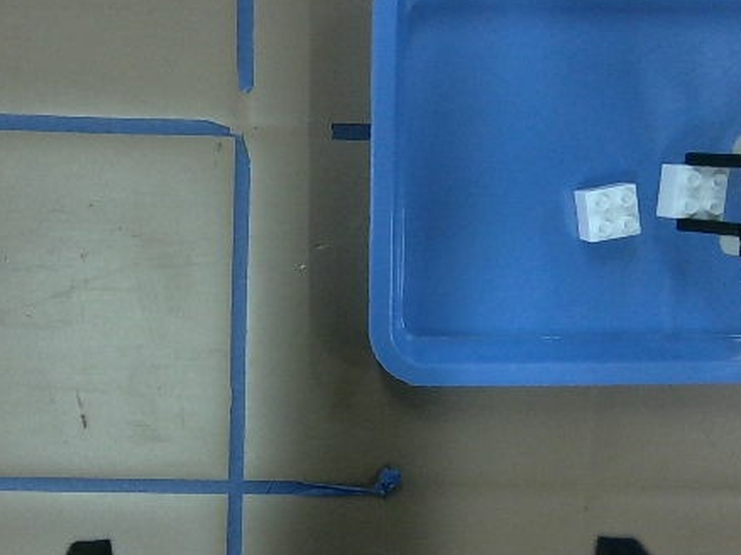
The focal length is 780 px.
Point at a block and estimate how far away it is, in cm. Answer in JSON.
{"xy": [606, 210], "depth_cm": 48.9}
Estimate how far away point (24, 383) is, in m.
0.521
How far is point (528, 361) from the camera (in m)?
0.497
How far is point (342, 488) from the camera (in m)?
0.535
